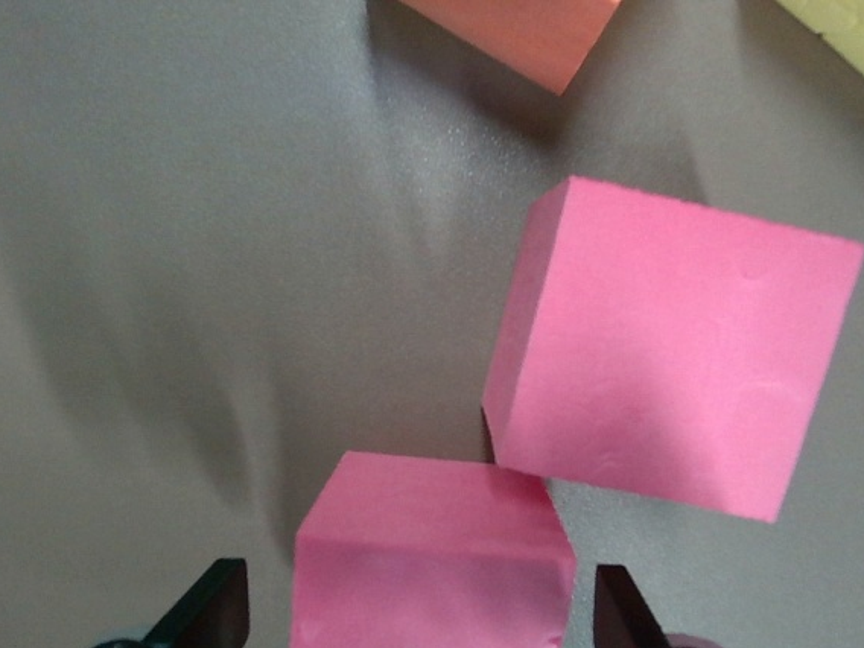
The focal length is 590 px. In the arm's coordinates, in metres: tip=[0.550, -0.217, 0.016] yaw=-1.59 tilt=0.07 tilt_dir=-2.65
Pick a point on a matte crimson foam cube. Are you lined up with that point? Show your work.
Matte crimson foam cube: pixel (670, 330)
Spot straight below the gripper: (422, 594)
Gap right in the image ≈ 0.053 m
Gap up in the image ≈ 0.076 m
Image right, in the arm's axes = (cos(yaw), sin(yaw)) = (cos(-1.59), sin(-1.59)) = (-0.019, -1.000)
Image up, in the arm's axes = (-sin(yaw), cos(yaw)) = (1.000, -0.019)
Move = gap right · image right + gap up · image up = 0.053 · (-0.019, -1.000) + 0.076 · (1.000, -0.019) = (0.075, -0.054) m
Goal = tip + move = (0.550, -0.217) + (0.075, -0.054) = (0.625, -0.271) m
Distance to move = √(0.075² + (-0.054)²) = 0.092 m
Lined up (within 0.02 m)? 0.092 ≥ 0.02, so no
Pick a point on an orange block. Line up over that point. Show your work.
Orange block: pixel (543, 38)
Spot straight below the gripper: (422, 594)
Gap right in the image ≈ 0.032 m
Gap up in the image ≈ 0.142 m
Image right, in the arm's axes = (cos(yaw), sin(yaw)) = (cos(-1.59), sin(-1.59)) = (-0.019, -1.000)
Image up, in the arm's axes = (-sin(yaw), cos(yaw)) = (1.000, -0.019)
Move = gap right · image right + gap up · image up = 0.032 · (-0.019, -1.000) + 0.142 · (1.000, -0.019) = (0.141, -0.035) m
Goal = tip + move = (0.550, -0.217) + (0.141, -0.035) = (0.691, -0.252) m
Distance to move = √(0.141² + (-0.035)²) = 0.145 m
Lined up before moving (within 0.02 m)? 0.145 ≥ 0.02, so no
